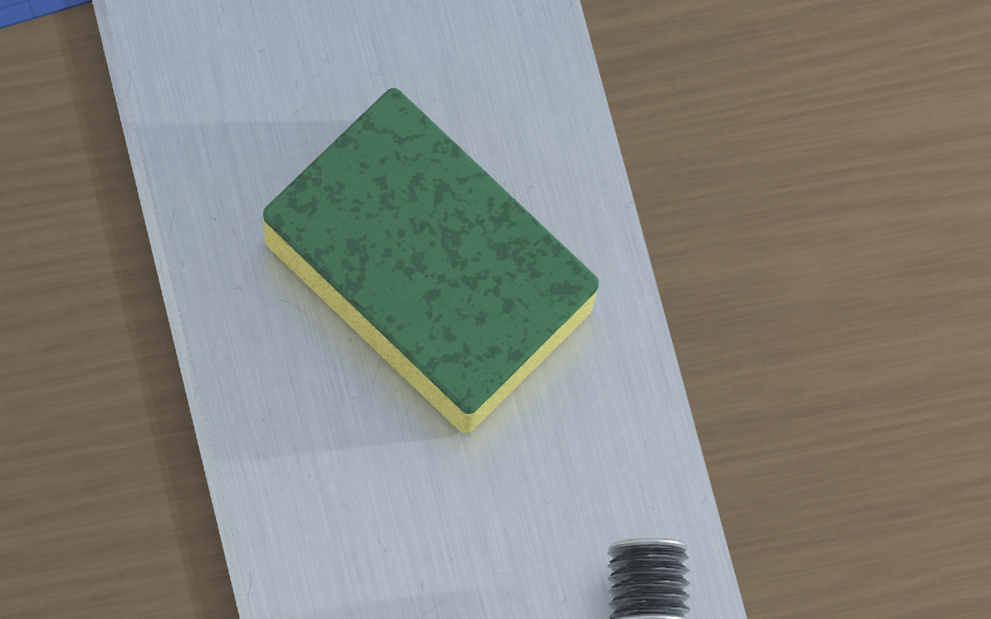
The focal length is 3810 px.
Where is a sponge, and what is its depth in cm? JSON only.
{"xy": [429, 260], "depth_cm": 120.5}
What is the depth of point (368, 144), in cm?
121.4
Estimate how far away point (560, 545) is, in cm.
122.1
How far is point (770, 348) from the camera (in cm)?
149.6
